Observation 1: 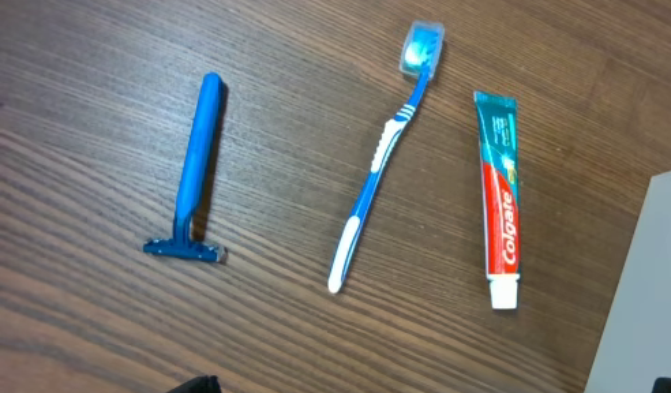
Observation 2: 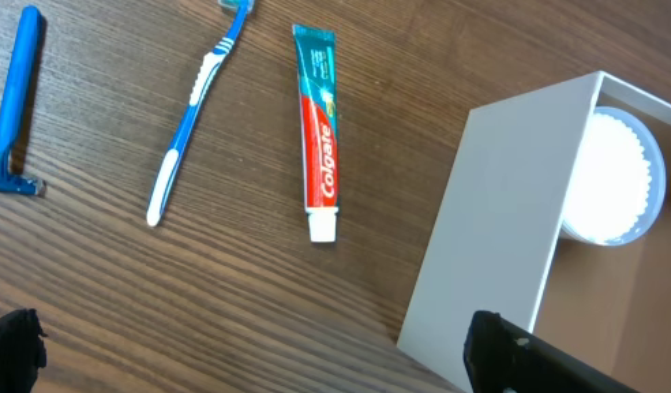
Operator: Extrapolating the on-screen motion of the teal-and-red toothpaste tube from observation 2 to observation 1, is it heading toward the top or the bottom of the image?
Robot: the bottom
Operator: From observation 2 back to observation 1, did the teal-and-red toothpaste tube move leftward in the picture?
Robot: no
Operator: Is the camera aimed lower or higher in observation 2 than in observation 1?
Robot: lower
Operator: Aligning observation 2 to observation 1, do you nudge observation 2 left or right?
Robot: right
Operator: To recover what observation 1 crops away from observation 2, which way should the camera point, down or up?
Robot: down
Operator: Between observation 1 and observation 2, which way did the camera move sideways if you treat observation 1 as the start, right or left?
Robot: right
